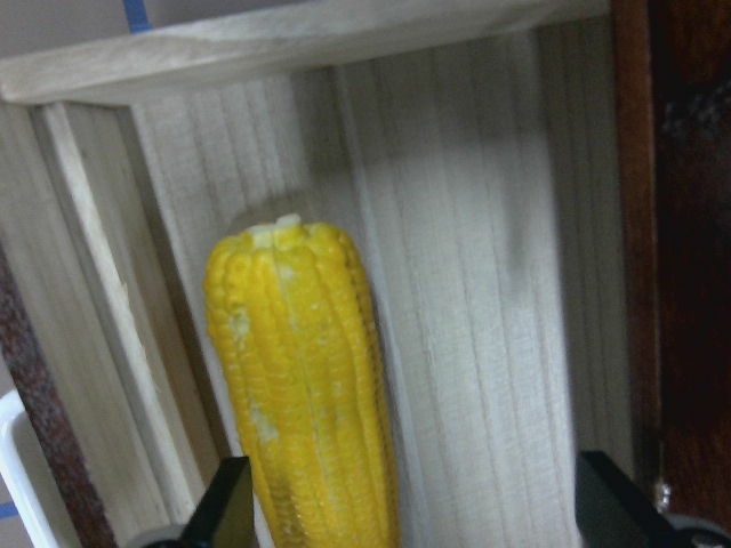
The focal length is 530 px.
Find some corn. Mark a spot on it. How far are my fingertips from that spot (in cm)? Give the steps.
Where the fingertips would meet: pixel (409, 466), depth: about 16.0 cm
Corn: pixel (288, 297), depth: about 14.9 cm
Forward = object depth - fingertip depth = 14.9 - 16.0 = -1.1 cm
Right of the fingertips: about -3.5 cm
Down from the fingertips: about -5.1 cm
Total distance = sqrt(forward^2 + right^2 + down^2) = sqrt((-1.1)^2 + (-3.5)^2 + (-5.1)^2) = 6.3 cm
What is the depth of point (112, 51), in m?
0.123
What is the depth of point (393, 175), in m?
0.190
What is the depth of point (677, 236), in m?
0.116
